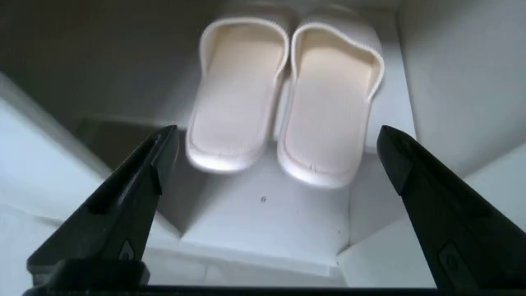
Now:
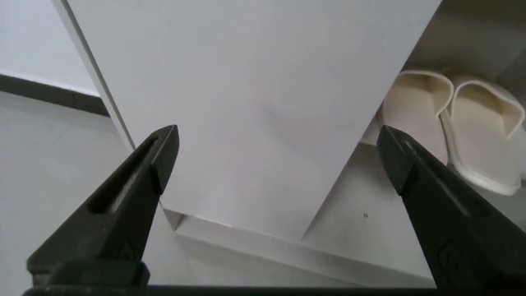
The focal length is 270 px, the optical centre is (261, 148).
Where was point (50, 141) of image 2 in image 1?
out of view
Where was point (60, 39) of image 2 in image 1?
out of view
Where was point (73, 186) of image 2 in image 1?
out of view
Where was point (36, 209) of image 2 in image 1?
out of view
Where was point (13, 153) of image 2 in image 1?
out of view
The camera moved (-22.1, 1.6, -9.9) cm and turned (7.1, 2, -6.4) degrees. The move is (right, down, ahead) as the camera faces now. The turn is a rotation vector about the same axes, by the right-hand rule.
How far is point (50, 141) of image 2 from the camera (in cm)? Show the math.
Same point in image 1: out of view, so can't triangulate
Depth by eye ≈ 68.5 cm
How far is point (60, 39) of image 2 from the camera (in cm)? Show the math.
Same point in image 1: out of view, so can't triangulate
Depth by eye ≈ 47.9 cm
